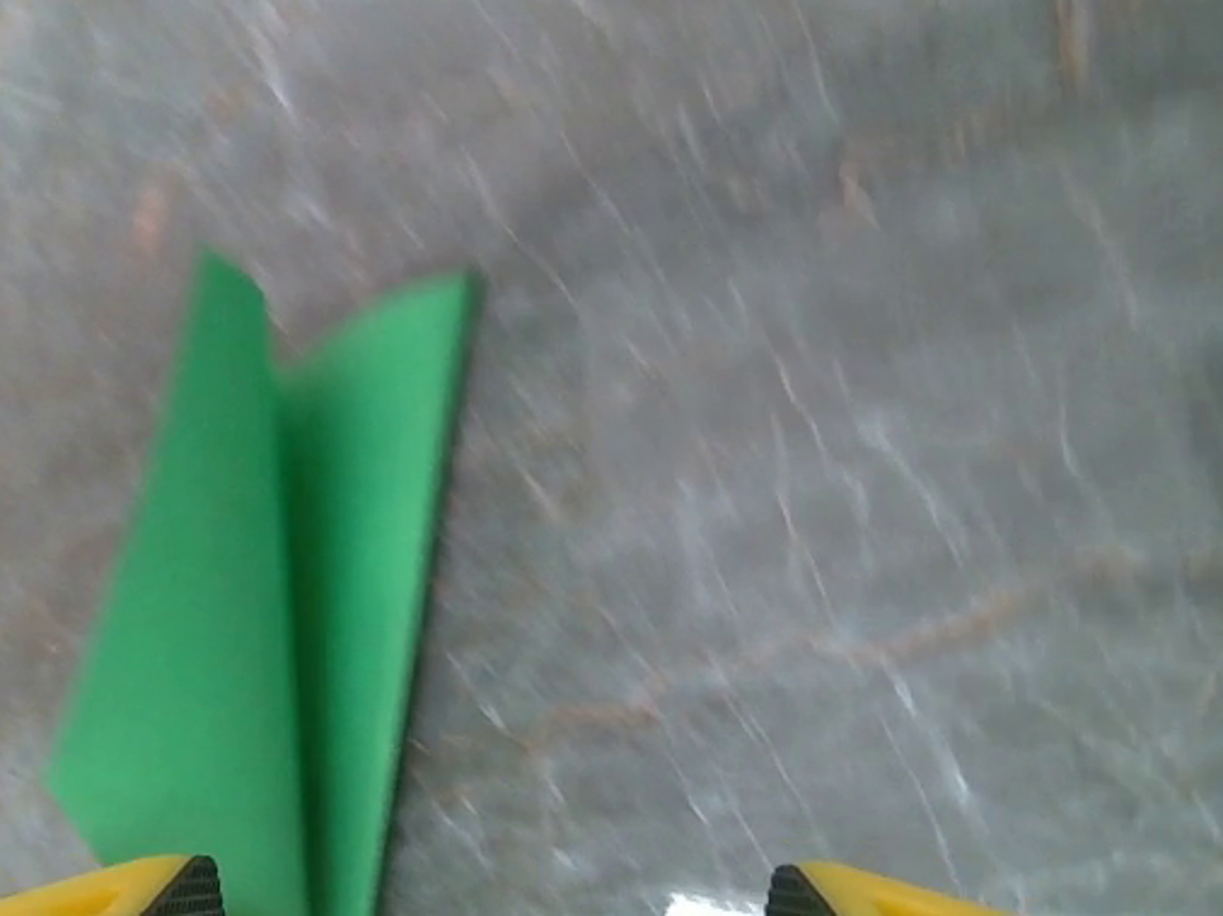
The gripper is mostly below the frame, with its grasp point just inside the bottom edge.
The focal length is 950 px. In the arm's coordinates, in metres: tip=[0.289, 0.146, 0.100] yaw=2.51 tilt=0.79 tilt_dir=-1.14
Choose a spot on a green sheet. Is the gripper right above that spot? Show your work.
Green sheet: at (235, 716)
Where the gripper would land: (818, 724)
Offset right in the picture ≈ -0.098 m
Offset up in the picture ≈ -0.007 m
Picture right, in the arm's axes = (cos(yaw), sin(yaw)) = (cos(2.51), sin(2.51)) = (-0.807, 0.590)
Picture up, in the arm's axes = (-sin(yaw), cos(yaw)) = (-0.590, -0.807)
Move = offset right * picture right + offset up * picture up = -0.098 * (-0.807, 0.590) + (-0.007) * (-0.590, -0.807) = (0.083, -0.052) m
Target = tip + move = (0.289, 0.146) + (0.083, -0.052) = (0.372, 0.094) m
Length of the move = sqrt(0.083^2 + (-0.052)^2) = 0.098 m
Lined up (within 0.02 m)? 0.098 >= 0.02, so no
